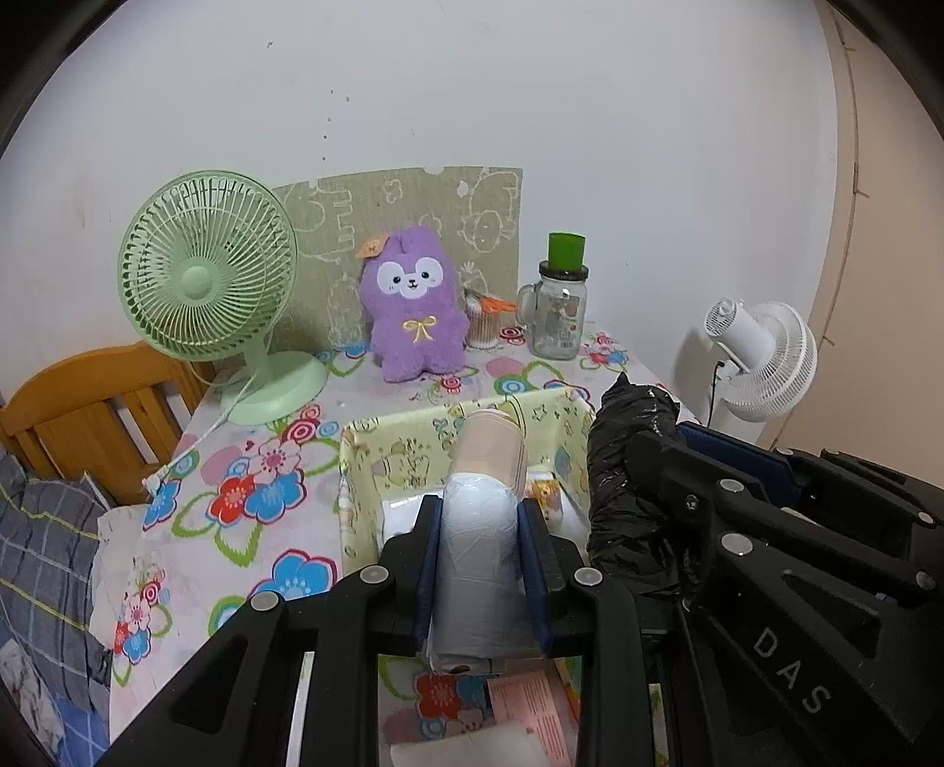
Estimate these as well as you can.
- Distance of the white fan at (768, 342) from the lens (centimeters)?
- 56.6 cm
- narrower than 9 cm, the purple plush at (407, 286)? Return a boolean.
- False
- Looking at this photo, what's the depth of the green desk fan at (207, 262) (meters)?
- 0.252 m
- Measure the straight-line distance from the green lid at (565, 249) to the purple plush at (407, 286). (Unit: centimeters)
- 21.8 cm
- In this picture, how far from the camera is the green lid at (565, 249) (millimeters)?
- 445 mm
